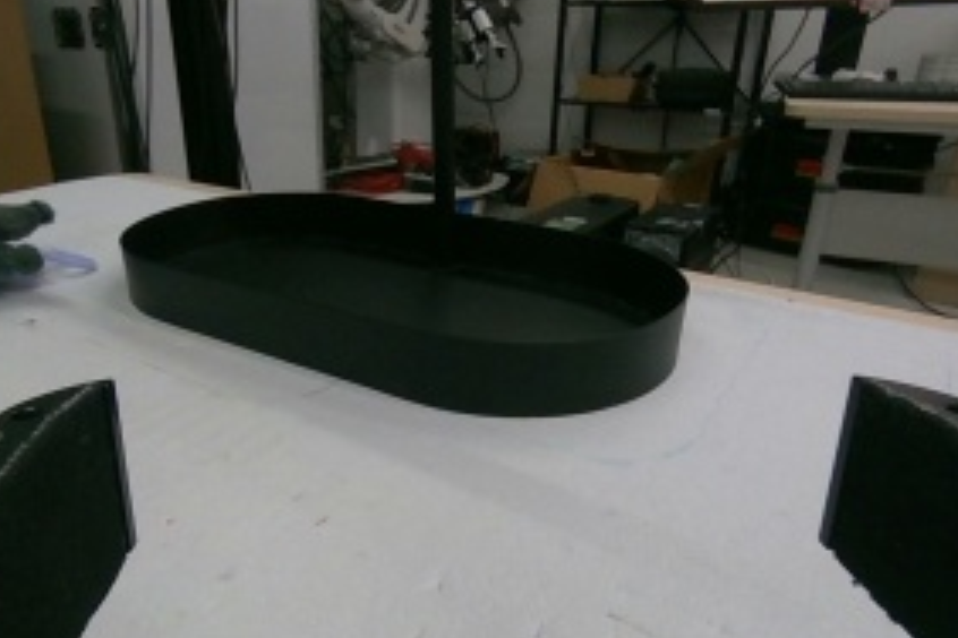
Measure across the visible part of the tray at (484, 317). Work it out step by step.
True size ≈ 25.2 cm
Edges: (123, 256), (676, 348)
Apparent size = √((676 - 123)² + (348 - 256)²) = 561 px
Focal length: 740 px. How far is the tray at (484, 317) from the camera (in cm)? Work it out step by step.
Distance = focal length × true size / apparent size = 740 × 25.2 / 561 = 33.2 cm
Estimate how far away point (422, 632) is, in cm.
17.6
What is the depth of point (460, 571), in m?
0.195
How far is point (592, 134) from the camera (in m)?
3.223
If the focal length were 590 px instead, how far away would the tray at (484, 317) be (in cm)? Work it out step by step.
Distance = focal length × true size / apparent size = 590 × 25.2 / 561 = 26.5 cm
